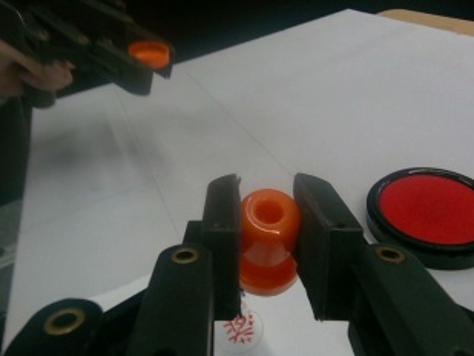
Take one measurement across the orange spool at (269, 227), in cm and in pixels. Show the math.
Real size ≈ 3.1 cm
Opposite edges: (268, 295), (271, 189)
Size in the image = √((271 − 268)² + (295 − 189)²) = 106 px
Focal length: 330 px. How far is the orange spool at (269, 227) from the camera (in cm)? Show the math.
Distance from the camera = focal length × real size ÷ size in the image = 330 × 3.1 ÷ 106 = 9.7 cm
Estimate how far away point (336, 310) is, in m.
0.078
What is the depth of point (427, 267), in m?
0.169
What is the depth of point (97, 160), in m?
0.306
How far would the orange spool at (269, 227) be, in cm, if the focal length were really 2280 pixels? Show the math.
Distance from the camera = focal length × real size ÷ size in the image = 2280 × 3.1 ÷ 106 = 66.7 cm
